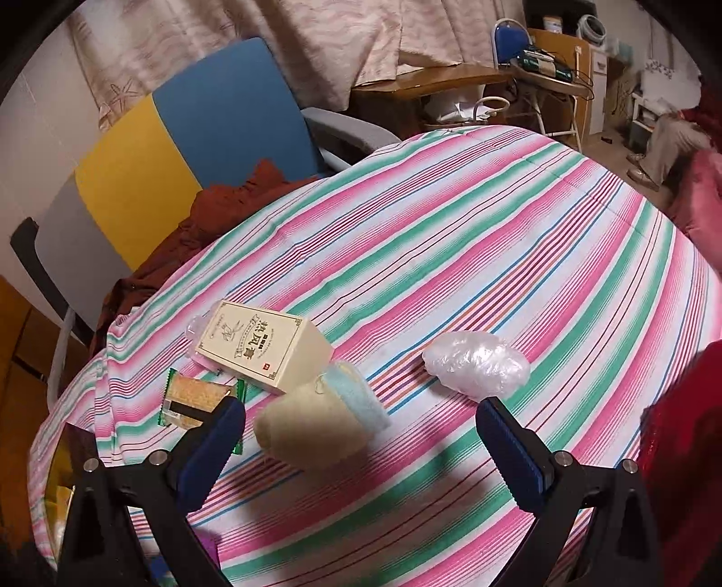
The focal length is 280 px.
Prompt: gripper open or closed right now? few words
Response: Open, jaws apart

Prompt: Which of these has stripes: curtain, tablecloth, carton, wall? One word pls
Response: Tablecloth

Prompt: How much distance separates the camera from the rust-brown garment seen at (216, 203)? Round it. Answer in a sentence.
Response: It's about 36 centimetres away.

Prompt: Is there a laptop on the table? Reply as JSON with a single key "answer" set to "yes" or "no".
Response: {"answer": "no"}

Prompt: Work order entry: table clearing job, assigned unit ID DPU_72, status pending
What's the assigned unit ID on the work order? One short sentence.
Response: The assigned unit ID is DPU_72.

